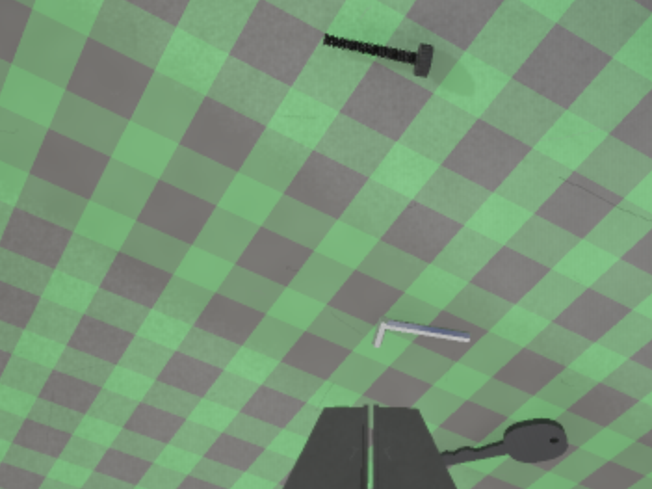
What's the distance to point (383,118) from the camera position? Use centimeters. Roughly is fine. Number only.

24

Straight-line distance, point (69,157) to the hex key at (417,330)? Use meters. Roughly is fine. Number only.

0.14

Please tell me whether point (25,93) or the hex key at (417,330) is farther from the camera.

hex key at (417,330)

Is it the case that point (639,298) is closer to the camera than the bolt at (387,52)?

No

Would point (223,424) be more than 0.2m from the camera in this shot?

Yes

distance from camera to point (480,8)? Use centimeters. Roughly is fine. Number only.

22

